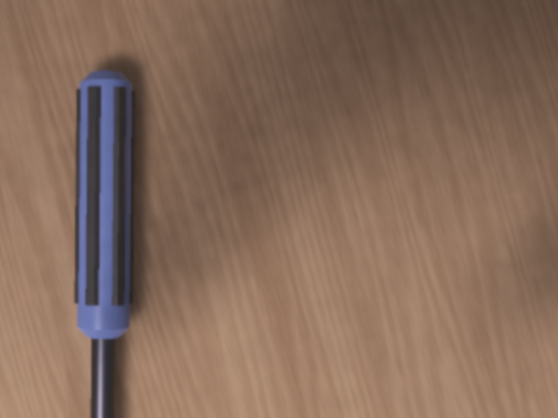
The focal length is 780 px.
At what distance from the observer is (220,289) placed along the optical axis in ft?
0.792

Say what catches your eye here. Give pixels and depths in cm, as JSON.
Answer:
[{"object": "screwdriver", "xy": [103, 272], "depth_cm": 22.0}]

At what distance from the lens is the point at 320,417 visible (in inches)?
9.68

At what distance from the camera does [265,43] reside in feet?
0.805

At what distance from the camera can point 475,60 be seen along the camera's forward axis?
25.6 centimetres

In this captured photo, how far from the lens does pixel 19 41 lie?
23.3 cm

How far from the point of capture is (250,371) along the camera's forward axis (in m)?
0.243

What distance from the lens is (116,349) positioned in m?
0.236
